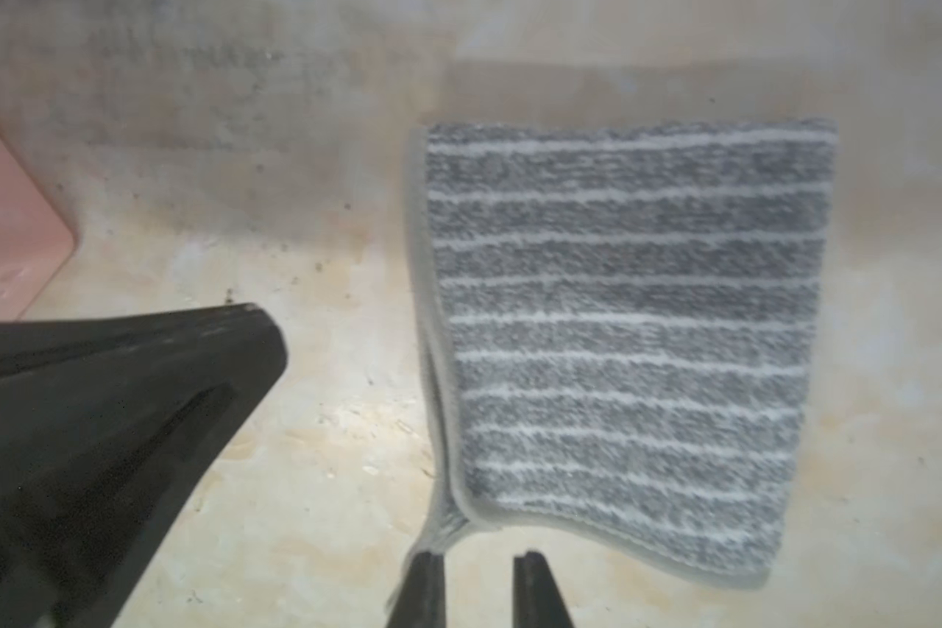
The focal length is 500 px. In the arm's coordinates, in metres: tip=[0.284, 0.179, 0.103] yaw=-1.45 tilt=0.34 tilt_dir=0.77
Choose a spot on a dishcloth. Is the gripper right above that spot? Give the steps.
Dishcloth: pixel (623, 337)
Where the gripper would land: (543, 386)
Gap right in the image ≈ 0.024 m
Gap up in the image ≈ 0.018 m
Image right, in the arm's axes = (cos(yaw), sin(yaw)) = (cos(-1.45), sin(-1.45)) = (0.121, -0.993)
Image up, in the arm's axes = (-sin(yaw), cos(yaw)) = (0.993, 0.121)
Move = gap right × image right + gap up × image up = 0.024 × (0.121, -0.993) + 0.018 × (0.993, 0.121) = (0.021, -0.022) m
Target = tip + move = (0.284, 0.179) + (0.021, -0.022) = (0.305, 0.157) m
Length of the move = √(0.021² + (-0.022)²) = 0.030 m
Lined up (within 0.02 m)? 0.030 ≥ 0.02, so no
